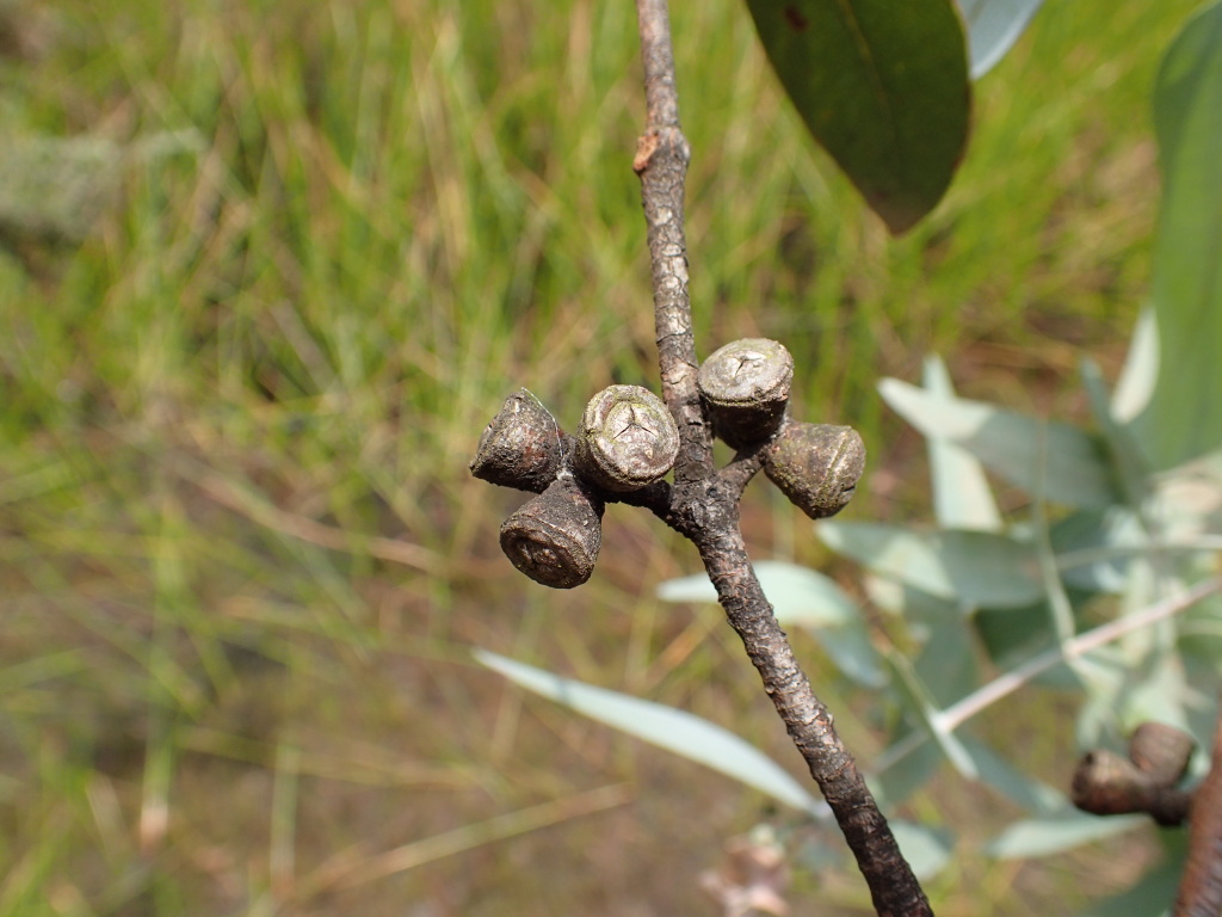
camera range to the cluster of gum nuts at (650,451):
0.104 m.
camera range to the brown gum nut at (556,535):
0.104 m.
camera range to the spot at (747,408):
0.111 m.
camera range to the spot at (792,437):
0.114 m.
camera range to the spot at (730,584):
0.104 m.
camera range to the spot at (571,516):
0.106 m.
